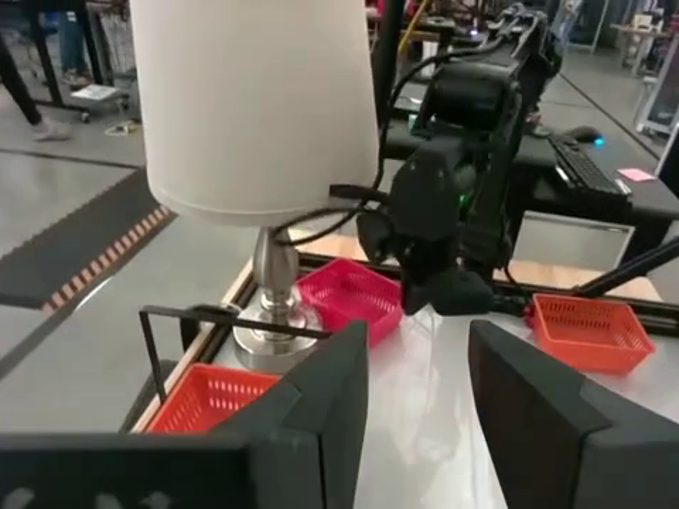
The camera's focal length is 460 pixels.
Query: Given point (270, 355) and point (433, 461), return the one closer to the camera.
Result: point (433, 461)
Query: What is the true 3D distance from point (401, 127) to point (392, 132)? A rough figure will do. Spell it out.
Result: thirty-six millimetres
Query: What is the depth value of point (314, 192)? A rough figure will do. Spell it out.
Result: four hundred twenty-nine millimetres
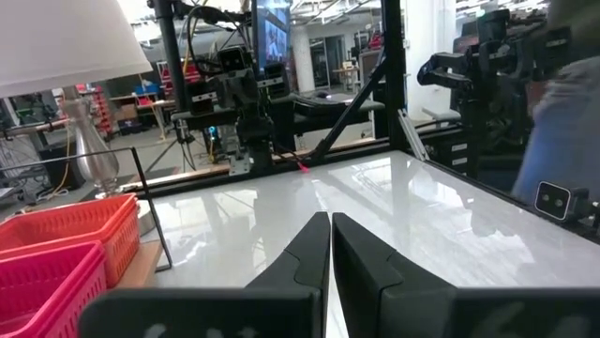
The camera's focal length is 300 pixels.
Query: Given point (230, 278) and point (262, 240), return the one closer to the camera.
Result: point (230, 278)
Query: What is the true 3D distance from point (230, 278) to point (517, 251)? A rough figure will do. Spell it out.
Result: four hundred millimetres
Query: What is the depth value of point (517, 251)? A rough figure will do. Spell it out.
Result: four hundred two millimetres
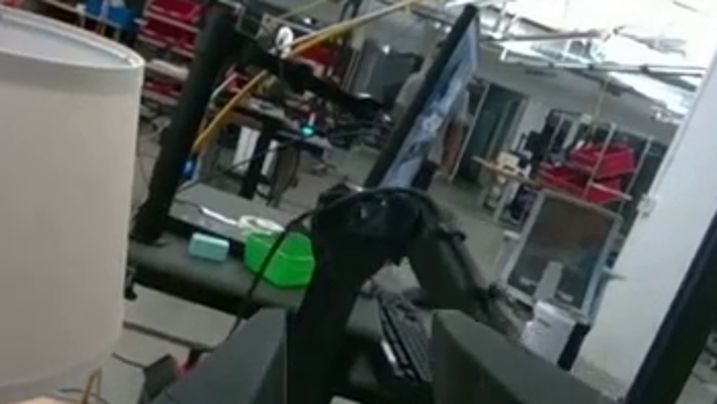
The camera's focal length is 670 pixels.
Query: Given point (3, 343) and point (154, 183), return the one closer to the camera.
Result: point (3, 343)
Query: What is the true 3D distance from point (154, 183) to point (236, 212)? A rough figure will do. Spell it out.
Result: two hundred ninety-six millimetres
Query: What is the depth value of point (675, 390)? A rough figure will do. Spell it out.
Result: six hundred sixty-two millimetres
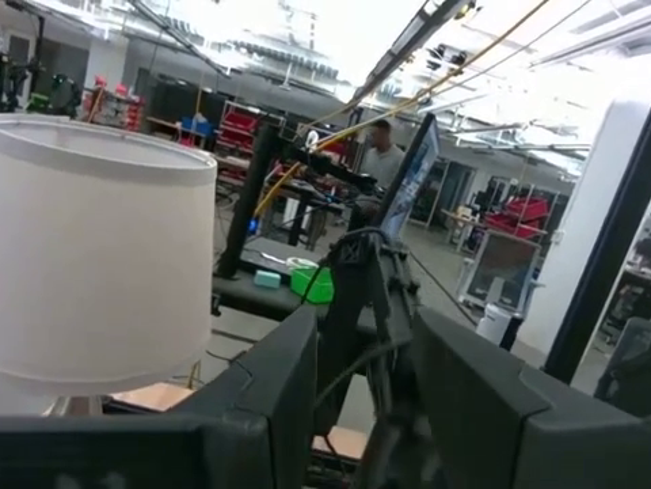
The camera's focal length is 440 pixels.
Query: Given point (305, 95) and point (239, 413), return the one closer to the camera.
Result: point (239, 413)
Query: What is the true 3D distance from point (267, 94) to point (465, 393)? A rough figure will do. Spell it out.
Result: five thousand four hundred twenty-eight millimetres
Query: What is the depth value of point (267, 94)? A rough figure will do. Spell it out.
Result: five thousand one hundred fifty-five millimetres
